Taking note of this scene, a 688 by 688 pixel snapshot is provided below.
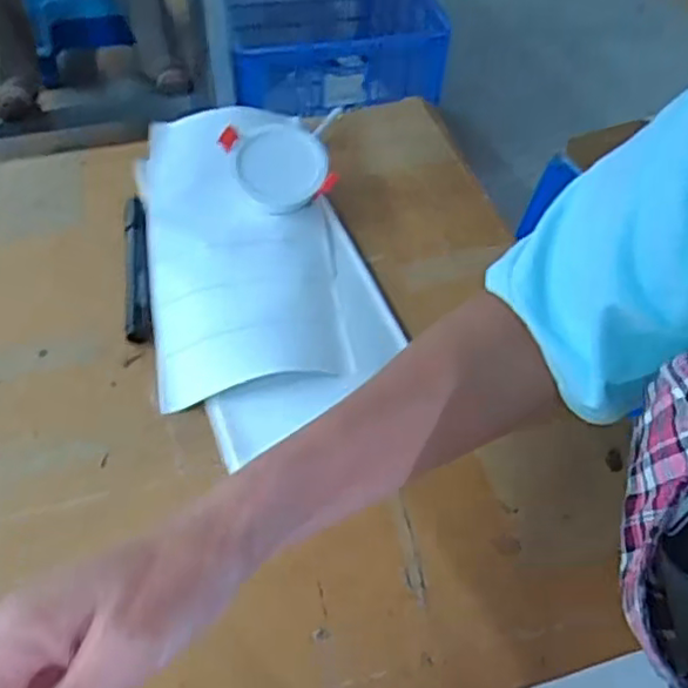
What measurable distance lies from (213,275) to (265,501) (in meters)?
0.251

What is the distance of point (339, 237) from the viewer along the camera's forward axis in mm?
540

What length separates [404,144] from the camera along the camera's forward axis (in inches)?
23.75

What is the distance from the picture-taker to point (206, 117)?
0.613 meters

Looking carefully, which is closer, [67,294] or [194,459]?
[194,459]

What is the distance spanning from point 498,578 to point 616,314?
0.161m

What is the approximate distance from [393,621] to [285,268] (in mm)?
248

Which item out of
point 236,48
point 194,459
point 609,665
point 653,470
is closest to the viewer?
point 653,470

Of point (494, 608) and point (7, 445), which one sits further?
point (7, 445)

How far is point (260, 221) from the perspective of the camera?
53.6cm

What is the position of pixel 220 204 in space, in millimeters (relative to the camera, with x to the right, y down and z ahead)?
(-92, -103, 539)

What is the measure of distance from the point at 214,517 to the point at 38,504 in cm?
18.2

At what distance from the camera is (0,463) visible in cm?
42.2

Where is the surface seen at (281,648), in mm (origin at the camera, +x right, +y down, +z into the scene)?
(-31, 149, 356)

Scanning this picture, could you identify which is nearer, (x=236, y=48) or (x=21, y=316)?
(x=21, y=316)

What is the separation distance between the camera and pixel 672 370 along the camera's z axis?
26.5cm

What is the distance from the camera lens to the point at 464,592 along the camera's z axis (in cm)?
37.9

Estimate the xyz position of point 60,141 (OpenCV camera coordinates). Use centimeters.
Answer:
(-68.8, -49.1, 176.5)

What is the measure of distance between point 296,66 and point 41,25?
2.990 ft

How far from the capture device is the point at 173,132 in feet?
2.009

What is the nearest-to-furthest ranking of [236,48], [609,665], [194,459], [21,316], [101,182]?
[609,665] < [194,459] < [21,316] < [101,182] < [236,48]

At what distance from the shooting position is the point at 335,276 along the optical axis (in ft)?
1.671

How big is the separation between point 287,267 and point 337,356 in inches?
3.60
